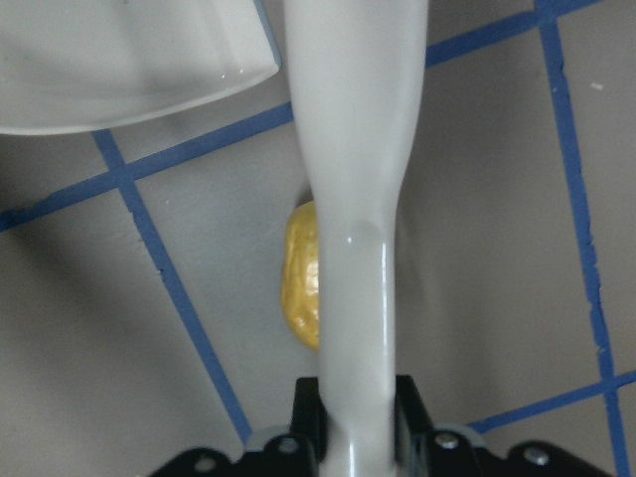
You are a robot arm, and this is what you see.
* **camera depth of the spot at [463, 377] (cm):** 30
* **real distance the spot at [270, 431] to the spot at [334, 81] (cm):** 9
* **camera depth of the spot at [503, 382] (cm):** 30
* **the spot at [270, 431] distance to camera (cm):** 12
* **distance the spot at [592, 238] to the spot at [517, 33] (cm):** 13
